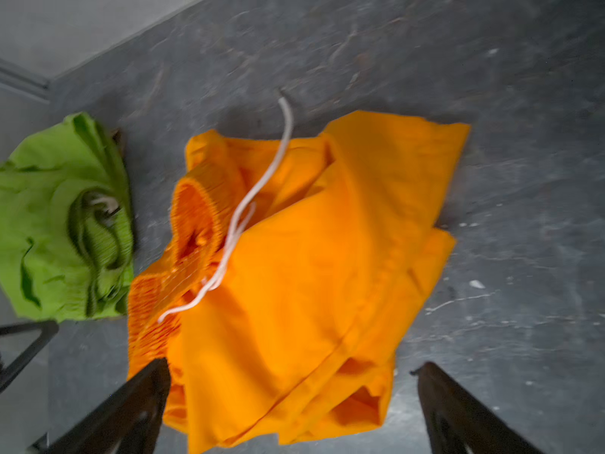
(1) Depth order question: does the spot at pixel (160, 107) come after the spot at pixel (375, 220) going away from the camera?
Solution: Yes
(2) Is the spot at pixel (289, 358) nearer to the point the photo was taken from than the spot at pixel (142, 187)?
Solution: Yes
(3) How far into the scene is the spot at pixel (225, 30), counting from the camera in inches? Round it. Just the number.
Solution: 13
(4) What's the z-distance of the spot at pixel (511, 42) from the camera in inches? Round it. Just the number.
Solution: 8
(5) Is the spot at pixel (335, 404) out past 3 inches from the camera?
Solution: Yes
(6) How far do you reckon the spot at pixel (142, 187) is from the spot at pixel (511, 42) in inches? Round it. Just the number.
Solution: 18
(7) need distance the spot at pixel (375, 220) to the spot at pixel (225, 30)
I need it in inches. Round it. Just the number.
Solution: 12
